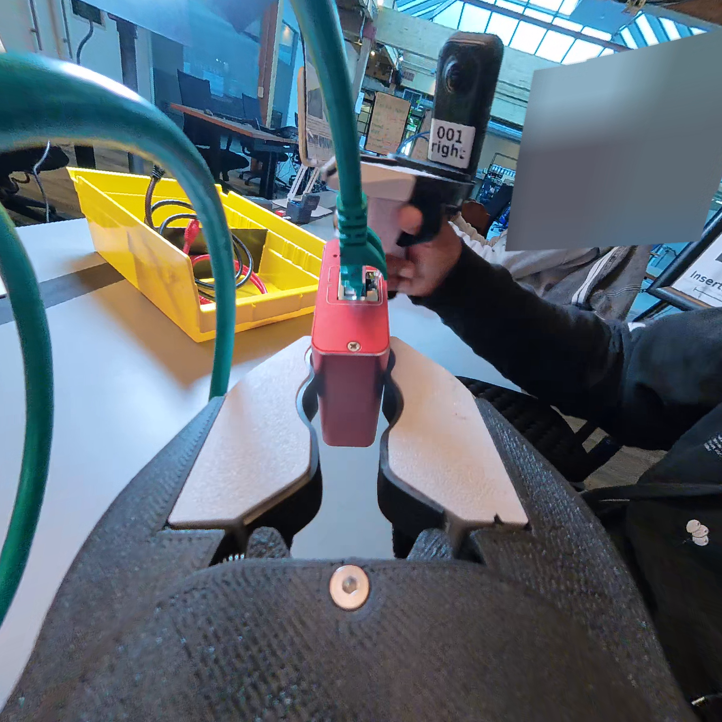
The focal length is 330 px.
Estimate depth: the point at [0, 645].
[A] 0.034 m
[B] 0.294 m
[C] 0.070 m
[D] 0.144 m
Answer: D
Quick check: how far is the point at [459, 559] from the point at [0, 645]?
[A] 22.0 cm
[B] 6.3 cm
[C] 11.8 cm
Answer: A
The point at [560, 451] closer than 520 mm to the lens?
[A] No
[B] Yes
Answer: B
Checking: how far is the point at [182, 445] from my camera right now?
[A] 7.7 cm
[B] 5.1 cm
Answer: A
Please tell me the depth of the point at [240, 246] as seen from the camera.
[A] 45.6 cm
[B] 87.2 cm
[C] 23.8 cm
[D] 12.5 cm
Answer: A
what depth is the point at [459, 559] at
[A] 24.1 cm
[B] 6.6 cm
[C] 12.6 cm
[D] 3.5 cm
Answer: B
